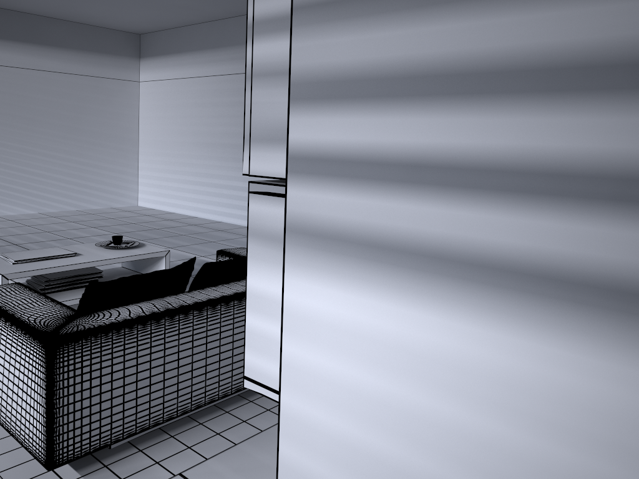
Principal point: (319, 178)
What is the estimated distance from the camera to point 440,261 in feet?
1.94

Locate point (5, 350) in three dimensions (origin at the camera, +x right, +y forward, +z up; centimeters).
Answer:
(-124, 217, -68)

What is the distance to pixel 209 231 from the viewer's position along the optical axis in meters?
7.47

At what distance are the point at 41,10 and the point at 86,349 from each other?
755 centimetres

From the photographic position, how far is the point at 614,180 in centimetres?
48

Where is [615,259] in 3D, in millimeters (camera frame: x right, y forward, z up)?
(258, 479, -71)

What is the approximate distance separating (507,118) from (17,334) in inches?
84.7

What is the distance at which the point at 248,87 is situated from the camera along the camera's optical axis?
107 centimetres

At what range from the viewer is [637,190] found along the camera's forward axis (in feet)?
1.53

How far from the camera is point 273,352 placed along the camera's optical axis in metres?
1.03

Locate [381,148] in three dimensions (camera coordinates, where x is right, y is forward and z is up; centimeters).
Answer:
(7, 64, 3)

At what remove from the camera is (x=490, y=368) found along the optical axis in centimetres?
56

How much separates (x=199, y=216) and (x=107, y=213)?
1514 millimetres

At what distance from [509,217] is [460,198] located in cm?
5

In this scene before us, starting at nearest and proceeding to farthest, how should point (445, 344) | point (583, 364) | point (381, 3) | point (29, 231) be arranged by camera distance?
1. point (583, 364)
2. point (445, 344)
3. point (381, 3)
4. point (29, 231)

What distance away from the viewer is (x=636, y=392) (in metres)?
0.47

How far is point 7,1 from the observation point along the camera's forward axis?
7.62 meters

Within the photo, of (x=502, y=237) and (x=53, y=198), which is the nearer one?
(x=502, y=237)

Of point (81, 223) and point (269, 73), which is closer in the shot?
point (269, 73)

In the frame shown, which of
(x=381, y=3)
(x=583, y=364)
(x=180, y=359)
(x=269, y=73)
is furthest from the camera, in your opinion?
(x=180, y=359)

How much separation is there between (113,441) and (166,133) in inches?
298

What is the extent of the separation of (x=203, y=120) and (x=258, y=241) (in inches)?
308

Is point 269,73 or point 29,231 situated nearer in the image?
point 269,73
